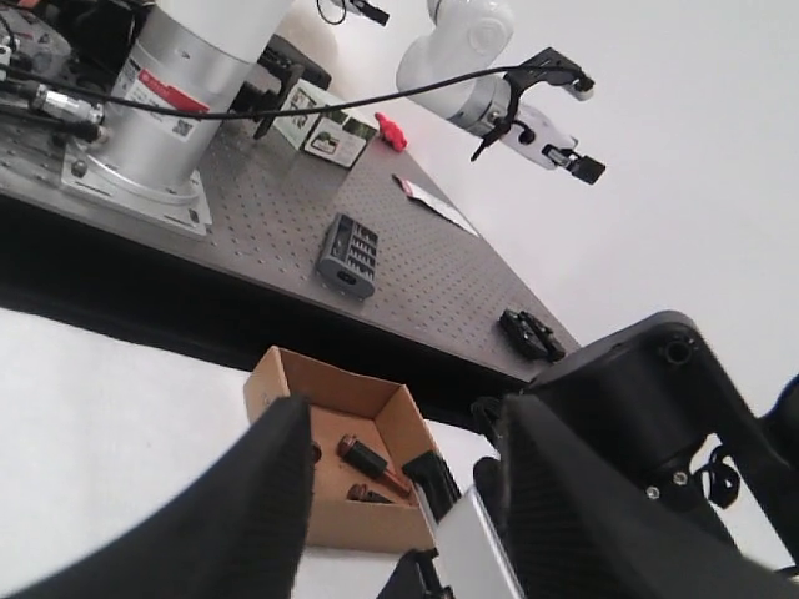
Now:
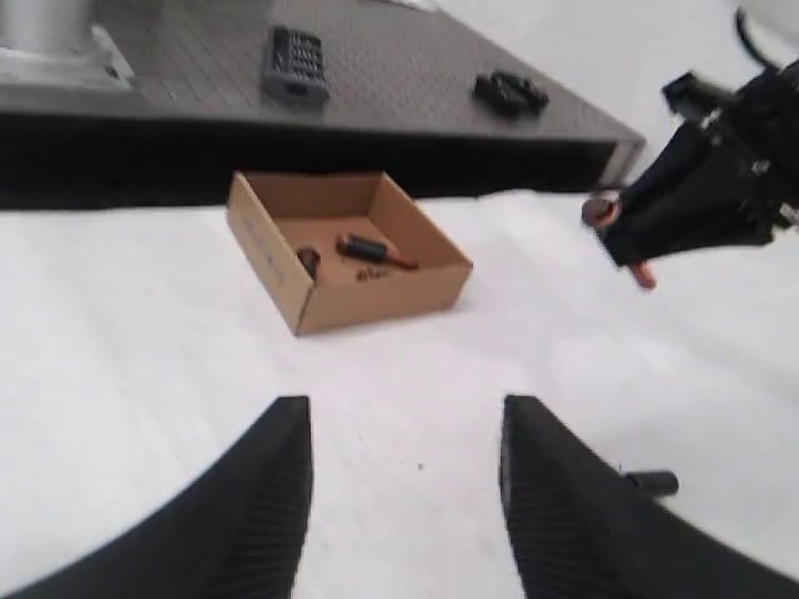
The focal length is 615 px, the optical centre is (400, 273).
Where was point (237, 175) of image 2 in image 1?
[274, 349]
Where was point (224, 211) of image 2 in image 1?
[245, 378]
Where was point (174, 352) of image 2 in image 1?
hidden
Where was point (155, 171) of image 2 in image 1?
[193, 315]
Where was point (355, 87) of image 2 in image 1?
[396, 290]
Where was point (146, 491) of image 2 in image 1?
out of view
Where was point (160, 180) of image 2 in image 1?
[194, 324]
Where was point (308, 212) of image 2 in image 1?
[321, 401]
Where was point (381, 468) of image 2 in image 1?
out of view
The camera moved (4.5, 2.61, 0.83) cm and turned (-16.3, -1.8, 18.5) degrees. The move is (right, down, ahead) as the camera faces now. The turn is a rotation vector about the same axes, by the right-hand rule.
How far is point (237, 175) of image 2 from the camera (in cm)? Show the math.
In image 1: (274, 349)
Lens distortion: small
Corrected for the turn = (274, 349) rotated by (16.3, 1.8, -18.5) degrees = (296, 209)
Disparity in x = 296 − 237 = 59 px
Pixels from centre = 296 − 400 = -104 px
Depth = (focal length × move right − pixels from centre × move ahead) ÷ disparity = (615 × 4.5 − (-104) × 0.83) ÷ 59 = (2767.5 − (-86.32)) ÷ 59 = 2853.82 ÷ 59 = 48.4 cm
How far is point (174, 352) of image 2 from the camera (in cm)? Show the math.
In image 1: hidden, so can't triangulate
Estimated depth ≈ 38.9 cm
